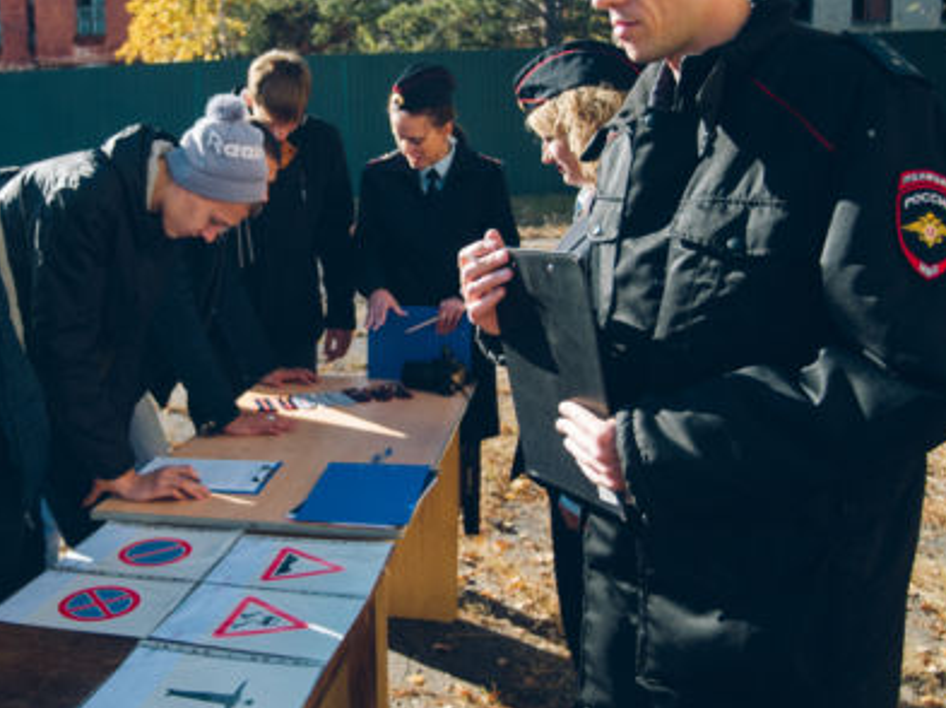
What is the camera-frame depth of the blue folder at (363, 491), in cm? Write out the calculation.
Opposite edges: (292, 516), (434, 472)
Actual size across the view ≈ 37.4 cm
Size in pixels = √((434 - 292)² + (516 - 472)²) = 149 px
Focal length ≈ 1010 px
Distance from the camera = focal length · actual size / size in pixels = 1010 · 37.4 / 149 = 253.5 cm
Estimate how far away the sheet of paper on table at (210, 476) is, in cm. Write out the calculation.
Opposite edges: (137, 471), (273, 476)
Actual size across the view ≈ 36.8 cm
Size in pixels = √((273 - 137)² + (476 - 471)²) = 136 px
Distance from the camera = focal length · actual size / size in pixels = 1010 · 36.8 / 136 = 273.3 cm
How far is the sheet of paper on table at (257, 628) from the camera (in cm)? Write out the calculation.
Opposite edges: (153, 637), (362, 602)
Actual size across the view ≈ 40.5 cm
Size in pixels = √((362 - 153)² + (637 - 602)²) = 212 px
Distance from the camera = focal length · actual size / size in pixels = 1010 · 40.5 / 212 = 192.9 cm
